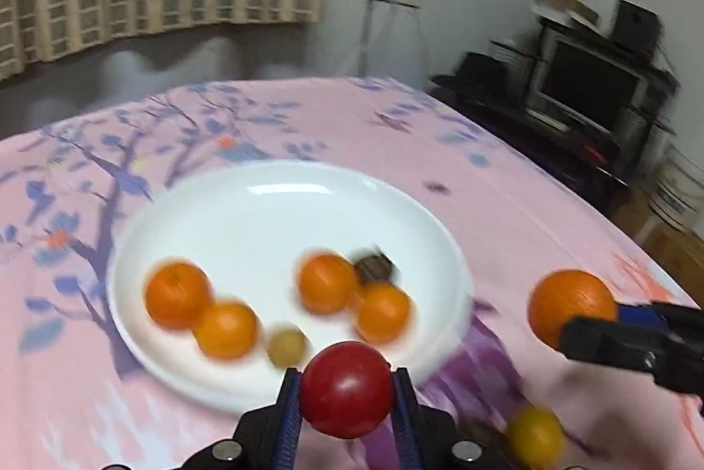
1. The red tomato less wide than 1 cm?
No
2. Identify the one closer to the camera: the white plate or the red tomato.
The red tomato
